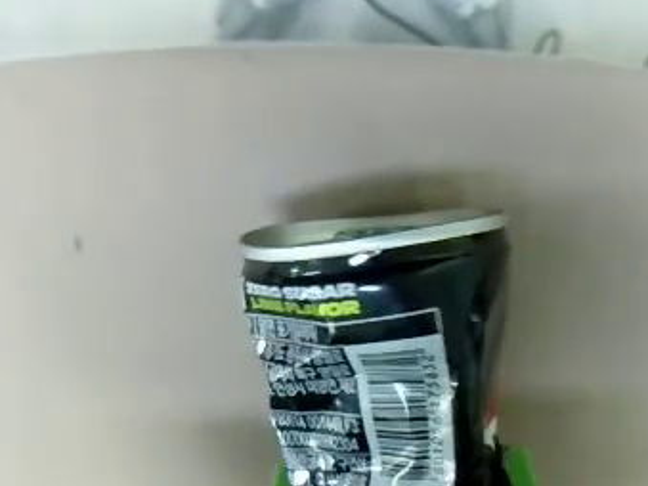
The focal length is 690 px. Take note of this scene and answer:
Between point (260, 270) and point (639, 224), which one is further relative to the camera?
point (639, 224)

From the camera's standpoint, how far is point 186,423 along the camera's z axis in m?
0.169

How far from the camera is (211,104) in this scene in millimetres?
157

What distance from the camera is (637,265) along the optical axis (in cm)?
15.0

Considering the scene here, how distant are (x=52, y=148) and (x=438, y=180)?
9.3 cm

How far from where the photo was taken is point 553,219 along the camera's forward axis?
151mm

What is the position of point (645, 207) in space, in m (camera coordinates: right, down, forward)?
(0.073, -0.010, 0.148)

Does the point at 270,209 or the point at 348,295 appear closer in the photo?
the point at 348,295

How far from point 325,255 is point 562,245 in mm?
70

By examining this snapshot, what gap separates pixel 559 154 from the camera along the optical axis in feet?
0.488

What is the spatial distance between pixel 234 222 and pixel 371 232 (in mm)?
59

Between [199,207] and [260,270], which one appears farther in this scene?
[199,207]

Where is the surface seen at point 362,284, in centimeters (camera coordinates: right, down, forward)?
(0.6, 0.6, 10.5)

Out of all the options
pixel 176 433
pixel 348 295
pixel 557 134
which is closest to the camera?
pixel 348 295

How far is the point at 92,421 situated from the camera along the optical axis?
173 millimetres

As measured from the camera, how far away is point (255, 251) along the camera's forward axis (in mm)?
111

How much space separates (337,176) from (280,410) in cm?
6.0

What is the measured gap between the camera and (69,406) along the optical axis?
0.173m

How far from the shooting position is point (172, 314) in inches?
6.51

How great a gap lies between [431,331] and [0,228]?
11.9 cm

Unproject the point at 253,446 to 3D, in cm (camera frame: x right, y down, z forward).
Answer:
(-1.8, 5.0, 16.8)

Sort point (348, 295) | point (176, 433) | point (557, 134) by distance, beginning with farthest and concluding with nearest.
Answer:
point (176, 433)
point (557, 134)
point (348, 295)

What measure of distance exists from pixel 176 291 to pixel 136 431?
0.039 m
